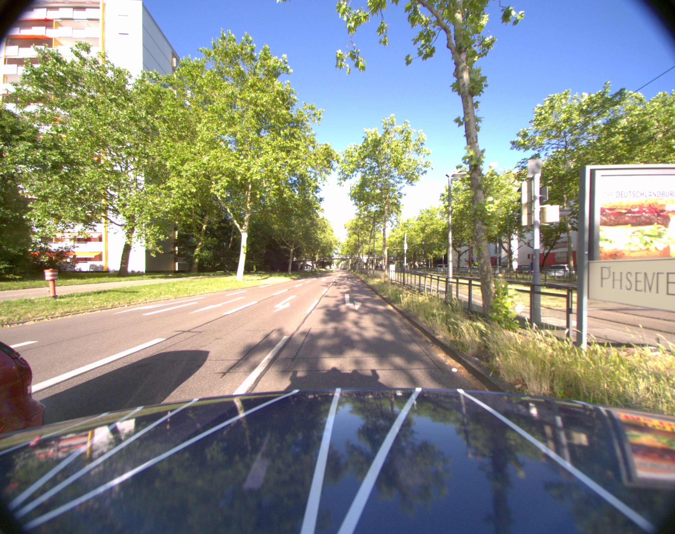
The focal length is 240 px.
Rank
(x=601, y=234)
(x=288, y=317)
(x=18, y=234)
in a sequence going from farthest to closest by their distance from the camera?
1. (x=18, y=234)
2. (x=288, y=317)
3. (x=601, y=234)

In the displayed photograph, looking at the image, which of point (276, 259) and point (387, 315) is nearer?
point (387, 315)

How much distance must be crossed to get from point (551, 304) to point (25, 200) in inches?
996

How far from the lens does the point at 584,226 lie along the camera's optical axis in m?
3.24

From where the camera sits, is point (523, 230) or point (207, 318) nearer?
point (523, 230)

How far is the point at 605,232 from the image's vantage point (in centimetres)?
313

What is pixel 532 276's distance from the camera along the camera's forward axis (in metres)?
5.57

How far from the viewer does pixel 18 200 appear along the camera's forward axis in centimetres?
1456

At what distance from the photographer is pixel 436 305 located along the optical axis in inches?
288

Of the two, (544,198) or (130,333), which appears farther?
(130,333)

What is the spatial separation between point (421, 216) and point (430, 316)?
37556mm

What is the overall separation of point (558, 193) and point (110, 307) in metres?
30.3

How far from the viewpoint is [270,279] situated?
29.0m

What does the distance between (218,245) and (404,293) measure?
34.5 meters

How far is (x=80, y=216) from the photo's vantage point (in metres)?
14.2

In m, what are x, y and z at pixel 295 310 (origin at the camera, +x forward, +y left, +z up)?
(9.71, 1.78, -1.67)

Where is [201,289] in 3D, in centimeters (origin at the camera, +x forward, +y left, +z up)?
(1637, 951, -138)

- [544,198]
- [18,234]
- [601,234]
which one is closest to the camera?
[601,234]

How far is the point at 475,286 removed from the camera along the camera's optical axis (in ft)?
53.5

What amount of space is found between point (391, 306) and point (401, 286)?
5.45 metres

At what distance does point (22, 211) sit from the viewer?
1420 cm

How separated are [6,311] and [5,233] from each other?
9.95m

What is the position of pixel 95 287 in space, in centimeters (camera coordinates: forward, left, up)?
(1443, 1484, -111)
